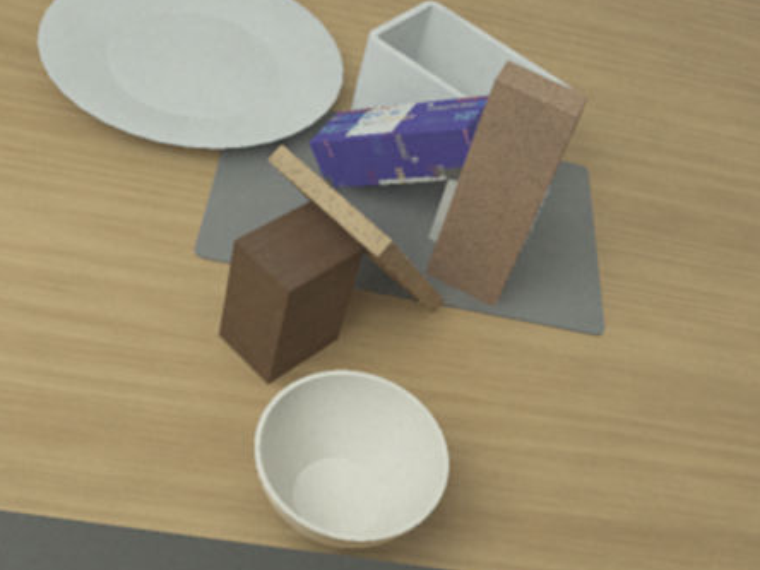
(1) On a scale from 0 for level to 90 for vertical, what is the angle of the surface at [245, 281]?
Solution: 90 degrees
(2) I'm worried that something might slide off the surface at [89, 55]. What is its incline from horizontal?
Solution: 17 degrees
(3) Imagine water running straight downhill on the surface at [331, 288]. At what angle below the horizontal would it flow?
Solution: 90 degrees
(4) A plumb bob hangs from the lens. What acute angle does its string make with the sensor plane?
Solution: 47 degrees
